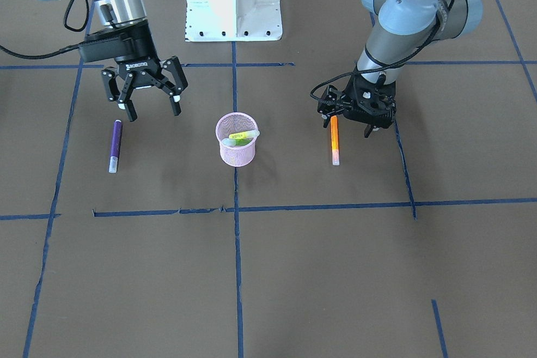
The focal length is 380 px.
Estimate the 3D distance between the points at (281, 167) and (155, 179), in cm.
29.1
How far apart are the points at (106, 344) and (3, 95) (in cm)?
64.9
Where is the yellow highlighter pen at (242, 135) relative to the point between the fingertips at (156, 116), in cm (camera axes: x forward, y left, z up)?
11.6, -15.9, -2.6
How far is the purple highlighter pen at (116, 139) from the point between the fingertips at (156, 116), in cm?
21.7
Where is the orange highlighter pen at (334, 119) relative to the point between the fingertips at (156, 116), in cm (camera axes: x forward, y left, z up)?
21.2, -38.0, 2.0
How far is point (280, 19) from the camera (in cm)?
105.5
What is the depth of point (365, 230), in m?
0.830
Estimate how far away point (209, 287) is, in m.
0.763
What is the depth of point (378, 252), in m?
0.809
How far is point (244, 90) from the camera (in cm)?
96.1
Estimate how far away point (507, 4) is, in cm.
113.0
